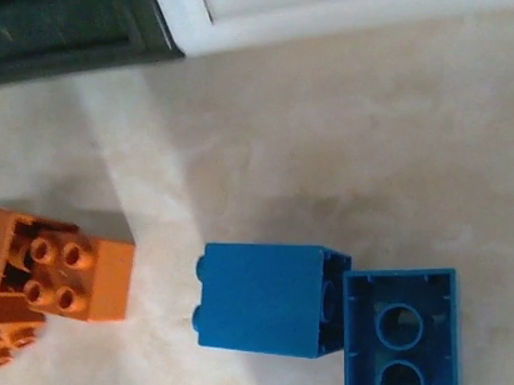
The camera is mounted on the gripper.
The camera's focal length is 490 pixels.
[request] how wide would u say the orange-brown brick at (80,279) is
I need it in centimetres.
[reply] approx. 3.7 centimetres
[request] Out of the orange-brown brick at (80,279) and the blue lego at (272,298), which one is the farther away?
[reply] the orange-brown brick
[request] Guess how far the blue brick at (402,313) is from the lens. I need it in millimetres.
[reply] approx. 143 millimetres
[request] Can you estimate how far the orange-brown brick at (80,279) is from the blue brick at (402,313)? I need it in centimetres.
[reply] approx. 11.8 centimetres
